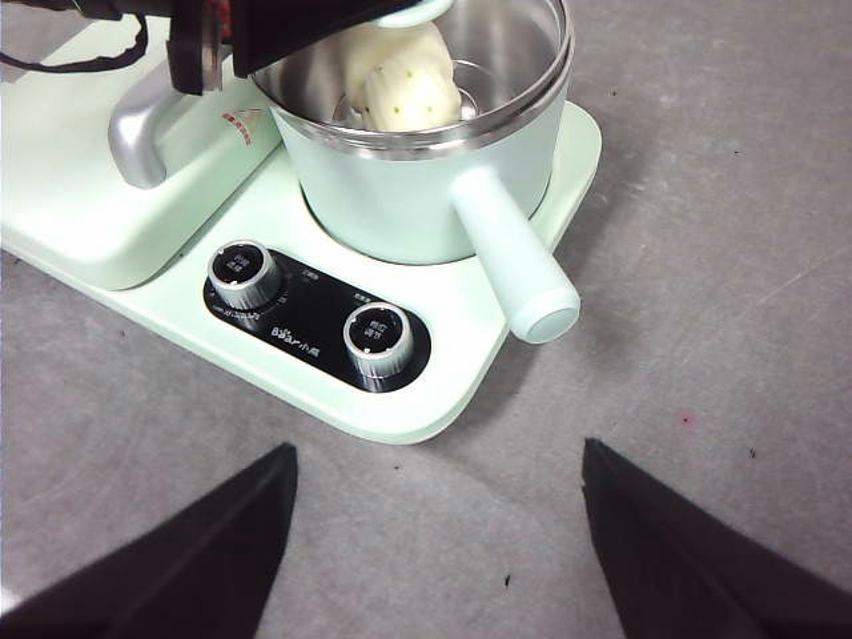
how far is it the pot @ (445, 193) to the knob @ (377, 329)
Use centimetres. About 7.3 cm.
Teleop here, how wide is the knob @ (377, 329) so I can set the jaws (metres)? About 0.032 m.
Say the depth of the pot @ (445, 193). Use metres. About 0.286 m.
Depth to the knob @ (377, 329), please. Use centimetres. About 29.3 cm.
